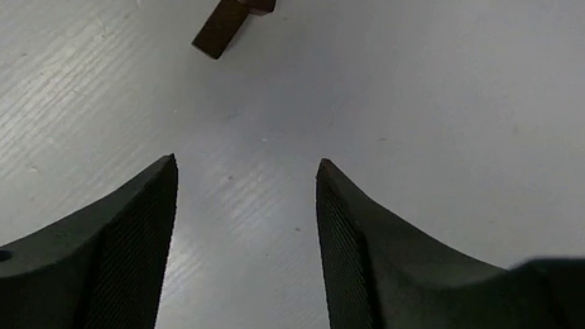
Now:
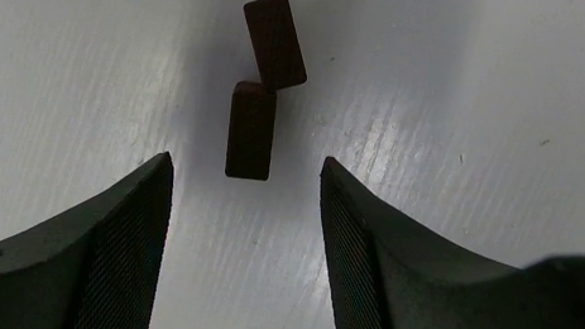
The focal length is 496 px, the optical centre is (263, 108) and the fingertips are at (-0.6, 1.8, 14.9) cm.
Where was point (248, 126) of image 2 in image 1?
[224, 19]
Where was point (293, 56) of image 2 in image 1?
out of view
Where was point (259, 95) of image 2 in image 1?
[239, 5]
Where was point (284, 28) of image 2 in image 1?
out of view
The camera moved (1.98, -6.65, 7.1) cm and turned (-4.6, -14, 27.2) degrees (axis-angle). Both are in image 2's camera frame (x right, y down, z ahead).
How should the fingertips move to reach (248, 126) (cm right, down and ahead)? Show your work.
Match in image 1: (224, 19)
Lens distortion: small
Without the rotation = (224, 19) rotated by (4.6, 14, -27.2) degrees = (295, -22)
Parallax in y = -22 - 126 = -148 px
Pixels from centre = -22 - 108 = -130 px
Depth = (focal length * move down - pixels from centre * move ahead) / parallax = (496 * (-6.65) - (-130) * 7.1) / (-148) = (-3298.4 - (-923)) / (-148) = -2375.4 / (-148) = 16.1 cm
Right of the camera = (x - centre x) * depth / focal length = (248 - 263) * 16.1 / 496 = -0.5 cm
Down from the camera = (y - centre y) * depth / focal length = (126 - 108) * 16.1 / 496 = 0.6 cm
Offset = (right, down, depth) - fingertips = (-0.5, 0.6, 16.1) - (-0.6, 1.8, 14.9) = (0.1, -1.2, 1.2) cm
Between the fingers? no
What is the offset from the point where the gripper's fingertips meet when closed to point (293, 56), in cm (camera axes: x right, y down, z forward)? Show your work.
Match in image 1: out of view, so can't triangulate
Estimated depth ≈ 15.9 cm
Right of the camera = (x - centre x) * depth / focal length = (293 - 263) * 15.9 / 496 = 1.0 cm
Down from the camera = (y - centre y) * depth / focal length = (56 - 108) * 15.9 / 496 = -1.7 cm
Offset = (right, down, depth) - fingertips = (1.0, -1.7, 15.9) - (-0.6, 1.8, 14.9) = (1.6, -3.5, 1.0) cm
Between the fingers? no
